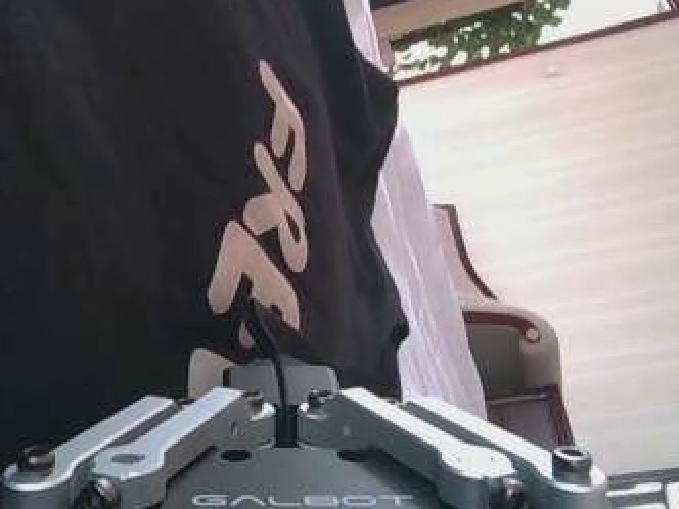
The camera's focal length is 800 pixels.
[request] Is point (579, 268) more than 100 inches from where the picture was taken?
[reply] Yes.
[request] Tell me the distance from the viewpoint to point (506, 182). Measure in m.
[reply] Approx. 4.169 meters.
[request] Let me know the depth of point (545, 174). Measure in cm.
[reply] Approx. 414.7 centimeters.
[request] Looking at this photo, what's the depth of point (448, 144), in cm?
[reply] Approx. 437.8 centimeters.
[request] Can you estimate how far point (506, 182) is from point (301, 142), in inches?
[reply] Approx. 155.8 inches.
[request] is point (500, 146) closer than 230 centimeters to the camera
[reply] No.
